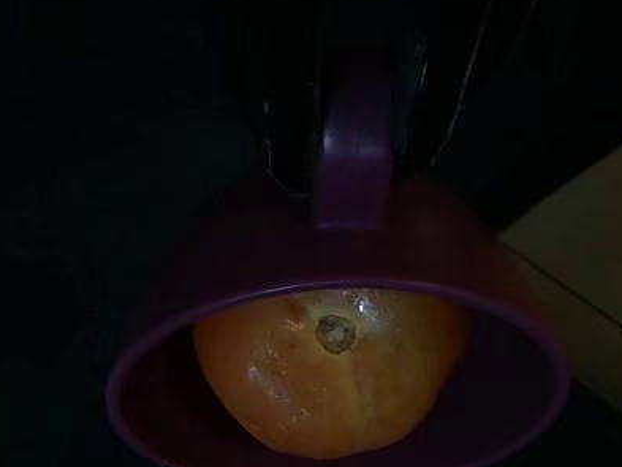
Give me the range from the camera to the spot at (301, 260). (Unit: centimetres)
around 10.1cm
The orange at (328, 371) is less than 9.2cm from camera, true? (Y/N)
N
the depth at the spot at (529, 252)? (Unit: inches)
around 26.2in
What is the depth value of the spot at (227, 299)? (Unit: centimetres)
around 9.6cm
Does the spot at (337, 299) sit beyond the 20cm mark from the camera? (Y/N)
N
